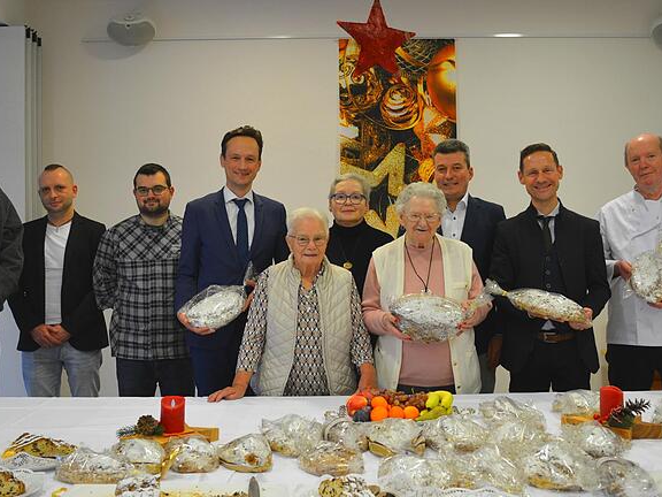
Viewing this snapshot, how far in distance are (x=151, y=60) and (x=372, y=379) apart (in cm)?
369

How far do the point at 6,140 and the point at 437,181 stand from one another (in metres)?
3.39

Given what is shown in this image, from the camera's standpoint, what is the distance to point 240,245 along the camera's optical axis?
3513 mm

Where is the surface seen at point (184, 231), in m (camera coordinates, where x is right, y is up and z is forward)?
(-0.78, 0.09, 3.55)

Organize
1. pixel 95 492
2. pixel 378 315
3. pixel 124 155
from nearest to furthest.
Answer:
pixel 95 492 → pixel 378 315 → pixel 124 155

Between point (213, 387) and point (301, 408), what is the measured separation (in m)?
0.89

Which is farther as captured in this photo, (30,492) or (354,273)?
(354,273)

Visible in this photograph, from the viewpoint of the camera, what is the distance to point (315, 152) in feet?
18.2

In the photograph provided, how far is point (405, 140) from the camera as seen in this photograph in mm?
5520

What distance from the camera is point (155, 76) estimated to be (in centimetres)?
552

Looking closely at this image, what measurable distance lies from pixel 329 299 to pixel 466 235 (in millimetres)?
1048

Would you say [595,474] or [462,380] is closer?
[595,474]

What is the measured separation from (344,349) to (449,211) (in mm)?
1146

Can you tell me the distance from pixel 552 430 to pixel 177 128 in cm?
408

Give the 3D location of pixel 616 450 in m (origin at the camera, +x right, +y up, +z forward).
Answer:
(0.89, -0.63, 2.11)

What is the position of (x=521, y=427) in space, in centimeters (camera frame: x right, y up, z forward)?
(61, -57, 217)

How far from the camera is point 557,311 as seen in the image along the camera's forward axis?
293 cm

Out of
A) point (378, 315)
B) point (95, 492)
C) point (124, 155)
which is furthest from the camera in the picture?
point (124, 155)

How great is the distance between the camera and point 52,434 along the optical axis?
235cm

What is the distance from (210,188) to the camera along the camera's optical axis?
555 centimetres

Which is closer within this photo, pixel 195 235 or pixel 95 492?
pixel 95 492

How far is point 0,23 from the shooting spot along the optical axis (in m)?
5.12

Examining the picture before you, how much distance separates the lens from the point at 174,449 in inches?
81.9
